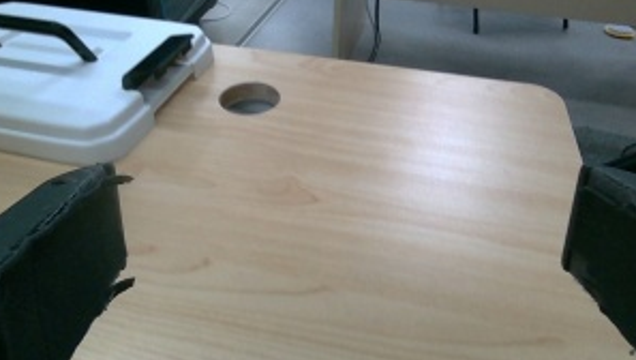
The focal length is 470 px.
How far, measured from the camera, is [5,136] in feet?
1.021

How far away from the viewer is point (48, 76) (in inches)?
13.40

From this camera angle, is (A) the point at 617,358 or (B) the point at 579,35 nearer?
(A) the point at 617,358

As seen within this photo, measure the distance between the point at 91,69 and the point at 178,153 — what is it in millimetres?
105

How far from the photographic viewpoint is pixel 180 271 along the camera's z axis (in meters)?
0.249

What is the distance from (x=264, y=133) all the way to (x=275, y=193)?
65mm

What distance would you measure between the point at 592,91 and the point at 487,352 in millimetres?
1685

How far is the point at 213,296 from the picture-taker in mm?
238

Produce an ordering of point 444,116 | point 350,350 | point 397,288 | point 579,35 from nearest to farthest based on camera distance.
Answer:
point 350,350 < point 397,288 < point 444,116 < point 579,35

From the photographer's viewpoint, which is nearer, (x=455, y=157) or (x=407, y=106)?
(x=455, y=157)

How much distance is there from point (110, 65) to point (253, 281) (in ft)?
0.726

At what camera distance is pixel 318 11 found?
2.005 meters

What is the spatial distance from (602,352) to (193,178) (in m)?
0.242

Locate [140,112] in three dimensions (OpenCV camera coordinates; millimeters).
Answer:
(-127, -48, 325)

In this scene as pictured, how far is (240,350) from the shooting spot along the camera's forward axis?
0.715ft

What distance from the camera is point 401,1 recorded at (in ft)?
7.147

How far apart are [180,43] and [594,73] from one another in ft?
5.834

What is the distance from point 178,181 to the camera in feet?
0.989

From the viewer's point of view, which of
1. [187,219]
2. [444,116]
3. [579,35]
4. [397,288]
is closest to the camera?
[397,288]

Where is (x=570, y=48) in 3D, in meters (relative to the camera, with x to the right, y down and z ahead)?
(1.013, -0.530, 1.860)

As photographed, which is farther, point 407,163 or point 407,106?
point 407,106

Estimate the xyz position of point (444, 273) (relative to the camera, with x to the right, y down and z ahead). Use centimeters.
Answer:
(6.7, 4.9, 25.3)

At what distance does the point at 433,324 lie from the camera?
23.0 centimetres
